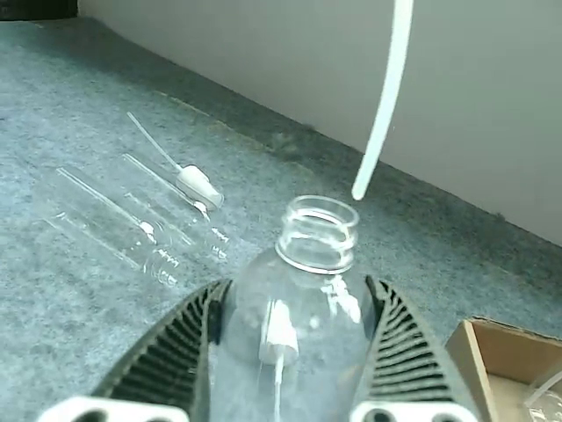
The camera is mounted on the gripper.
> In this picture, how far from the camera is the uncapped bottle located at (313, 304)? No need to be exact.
92 millimeters
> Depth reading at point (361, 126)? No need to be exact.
475 millimeters
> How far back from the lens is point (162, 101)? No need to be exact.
477 millimeters
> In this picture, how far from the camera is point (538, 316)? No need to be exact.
318 millimeters
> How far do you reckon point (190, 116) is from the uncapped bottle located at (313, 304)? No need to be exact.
411 millimeters
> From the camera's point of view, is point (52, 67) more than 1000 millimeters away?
no
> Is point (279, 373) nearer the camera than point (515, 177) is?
yes
